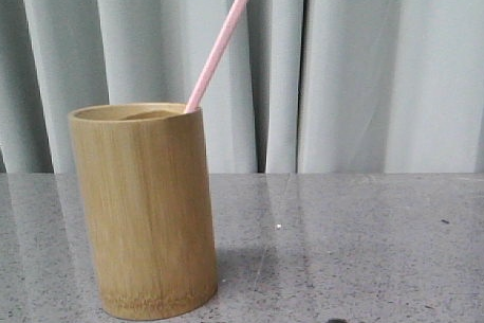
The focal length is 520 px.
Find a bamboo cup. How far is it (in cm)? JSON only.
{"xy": [145, 212], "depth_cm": 31.3}
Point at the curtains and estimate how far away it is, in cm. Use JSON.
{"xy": [427, 73], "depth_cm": 67.1}
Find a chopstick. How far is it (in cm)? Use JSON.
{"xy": [221, 43], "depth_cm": 32.7}
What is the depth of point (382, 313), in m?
0.34
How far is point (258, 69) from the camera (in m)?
0.68
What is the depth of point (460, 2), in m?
0.63
